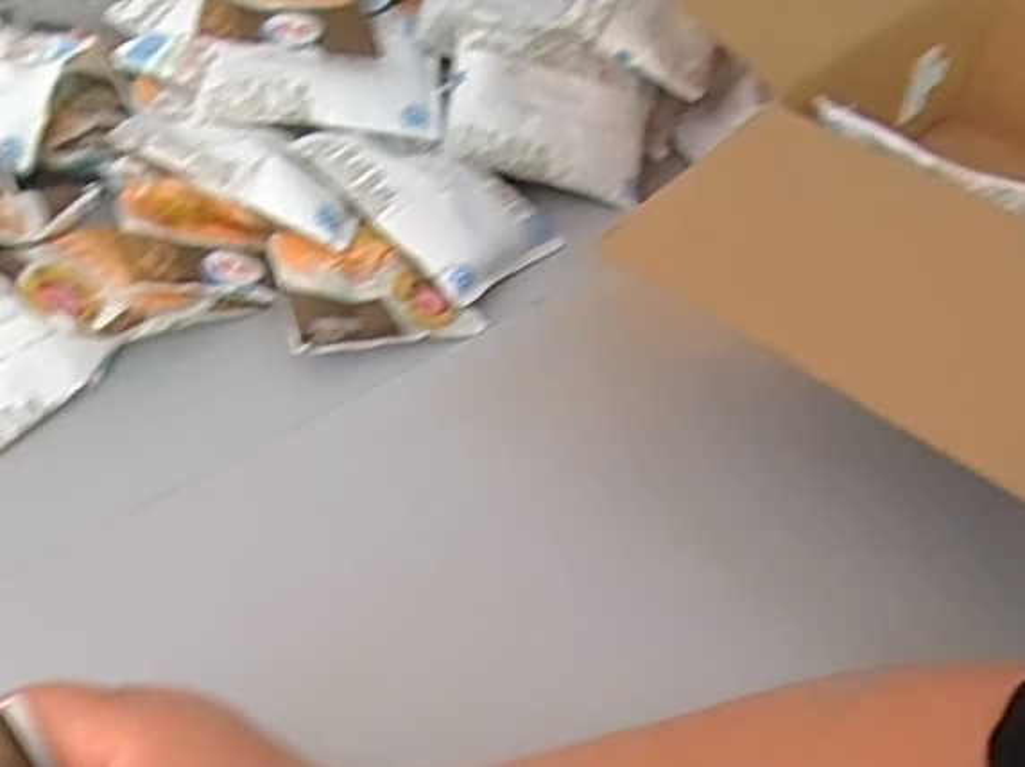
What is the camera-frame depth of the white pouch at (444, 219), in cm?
56.8
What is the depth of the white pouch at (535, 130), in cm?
61.3
